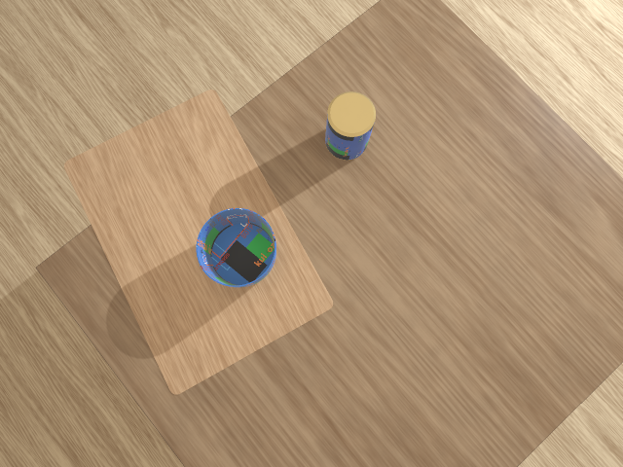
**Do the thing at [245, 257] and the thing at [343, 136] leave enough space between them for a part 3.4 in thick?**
yes

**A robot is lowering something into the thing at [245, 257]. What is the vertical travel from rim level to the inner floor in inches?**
2.9

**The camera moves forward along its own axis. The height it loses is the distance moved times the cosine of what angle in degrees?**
11

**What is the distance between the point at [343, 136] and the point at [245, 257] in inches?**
9.9

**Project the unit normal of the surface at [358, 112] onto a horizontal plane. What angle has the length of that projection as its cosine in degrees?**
90

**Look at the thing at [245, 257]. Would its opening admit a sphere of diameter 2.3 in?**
yes

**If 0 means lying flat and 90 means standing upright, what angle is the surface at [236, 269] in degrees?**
0

